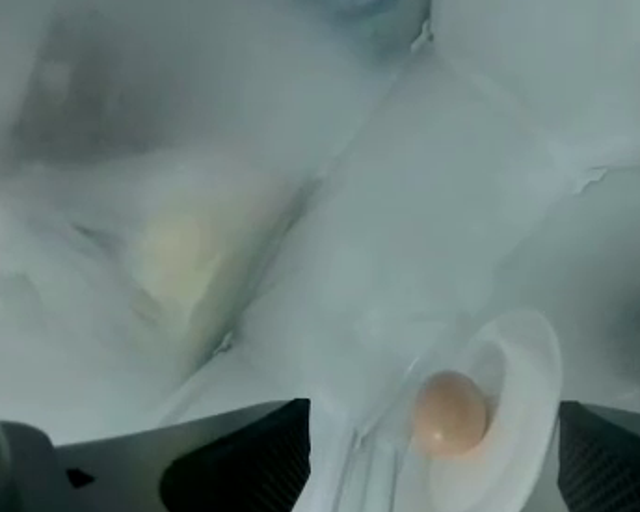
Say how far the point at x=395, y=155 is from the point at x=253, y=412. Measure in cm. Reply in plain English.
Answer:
Roughly 23.9 centimeters.
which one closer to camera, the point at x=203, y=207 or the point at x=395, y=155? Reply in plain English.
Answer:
That's the point at x=203, y=207.
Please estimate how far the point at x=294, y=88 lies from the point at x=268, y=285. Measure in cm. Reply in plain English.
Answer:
Looks like 19.8 centimeters.
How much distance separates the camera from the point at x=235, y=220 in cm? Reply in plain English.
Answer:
Maybe 22.2 centimeters.
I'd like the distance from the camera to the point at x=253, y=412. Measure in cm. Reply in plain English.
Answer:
That's 7.5 centimeters.
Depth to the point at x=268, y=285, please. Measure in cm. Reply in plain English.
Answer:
The depth is 32.5 centimeters.
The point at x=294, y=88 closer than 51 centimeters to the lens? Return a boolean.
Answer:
True
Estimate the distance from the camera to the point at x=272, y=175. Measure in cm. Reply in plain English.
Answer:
The camera is 23.5 centimeters from the point at x=272, y=175.
